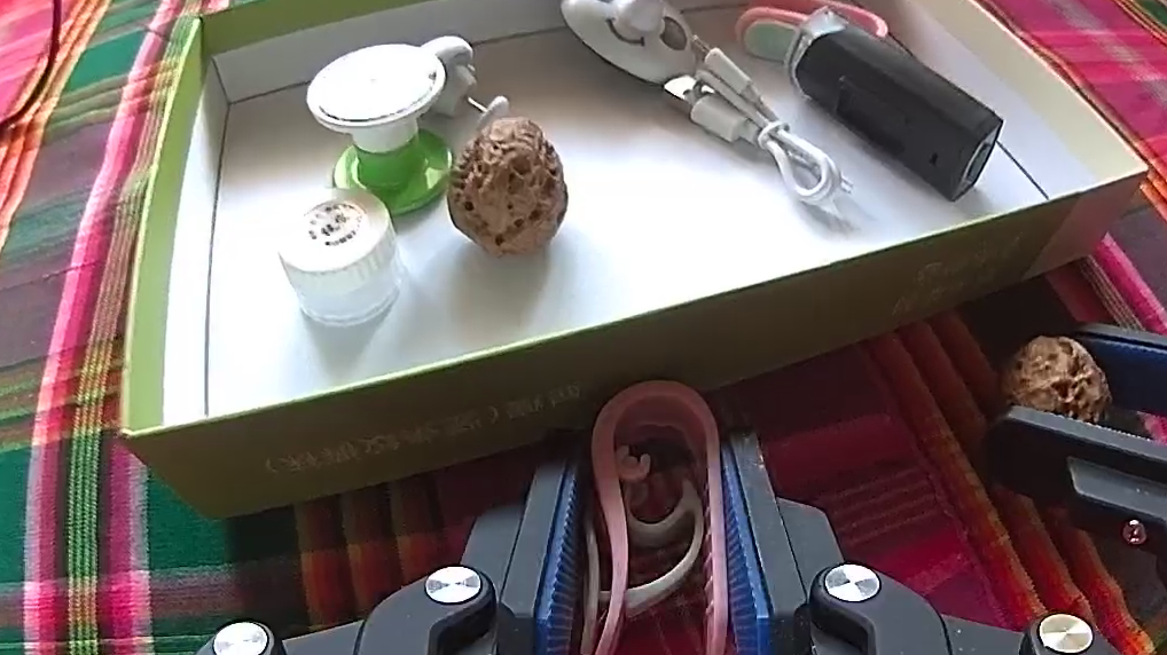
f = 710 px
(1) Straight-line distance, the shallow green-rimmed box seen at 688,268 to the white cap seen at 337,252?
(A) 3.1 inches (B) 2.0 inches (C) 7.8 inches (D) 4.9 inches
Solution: A
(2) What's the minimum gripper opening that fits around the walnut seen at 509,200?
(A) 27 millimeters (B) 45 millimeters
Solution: A
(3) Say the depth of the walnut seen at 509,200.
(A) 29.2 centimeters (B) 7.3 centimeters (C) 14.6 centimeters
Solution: C
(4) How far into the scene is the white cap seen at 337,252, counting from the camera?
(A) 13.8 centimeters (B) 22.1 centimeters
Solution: A
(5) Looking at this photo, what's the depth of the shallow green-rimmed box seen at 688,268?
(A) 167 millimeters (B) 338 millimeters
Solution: A
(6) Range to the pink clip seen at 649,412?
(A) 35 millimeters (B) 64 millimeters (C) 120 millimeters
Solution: C
